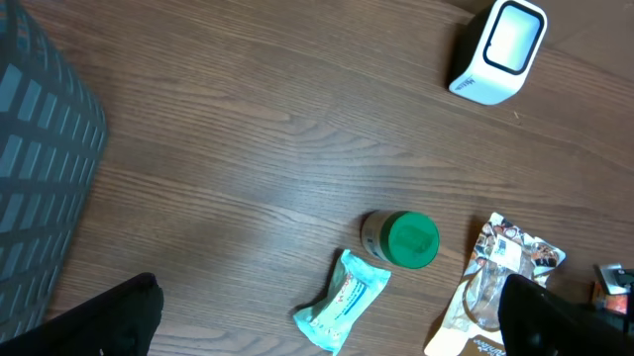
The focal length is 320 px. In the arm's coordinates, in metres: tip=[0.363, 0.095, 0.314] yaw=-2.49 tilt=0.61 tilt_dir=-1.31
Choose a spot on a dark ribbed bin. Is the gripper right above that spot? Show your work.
Dark ribbed bin: at (53, 133)
Where the gripper would land: (252, 230)
Error right in the picture ≈ -0.163 m
Error up in the picture ≈ 0.083 m
Picture right, in the arm's axes = (cos(yaw), sin(yaw)) = (cos(-2.49), sin(-2.49)) = (-0.795, -0.606)
Picture up, in the arm's axes = (-sin(yaw), cos(yaw)) = (0.606, -0.795)
Move = error right × picture right + error up × picture up = -0.163 × (-0.795, -0.606) + 0.083 × (0.606, -0.795) = (0.180, 0.033) m
New position = tip + move = (0.363, 0.095) + (0.180, 0.033) = (0.543, 0.128) m
Distance to move = √(0.180² + 0.033²) = 0.183 m
Lined up (within 0.02 m)? 0.183 ≥ 0.02, so no
